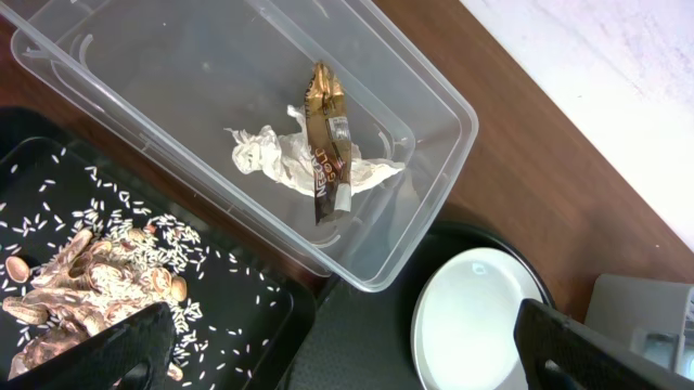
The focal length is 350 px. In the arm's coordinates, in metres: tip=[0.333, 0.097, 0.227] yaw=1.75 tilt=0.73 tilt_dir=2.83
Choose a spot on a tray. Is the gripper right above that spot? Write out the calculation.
Tray: pixel (254, 302)
Where the gripper would land: (242, 275)
Gap right in the image ≈ 0.011 m
Gap up in the image ≈ -0.023 m
Image right, in the arm's axes = (cos(yaw), sin(yaw)) = (cos(1.75), sin(1.75)) = (-0.178, 0.984)
Image up, in the arm's axes = (-sin(yaw), cos(yaw)) = (-0.984, -0.178)
Move = gap right · image right + gap up · image up = 0.011 · (-0.178, 0.984) + (-0.023) · (-0.984, -0.178) = (0.021, 0.015) m
Target = tip + move = (0.333, 0.097) + (0.021, 0.015) = (0.354, 0.112) m
Distance to move = √(0.021² + 0.015²) = 0.026 m
Lined up (within 0.02 m)? 0.026 ≥ 0.02, so no
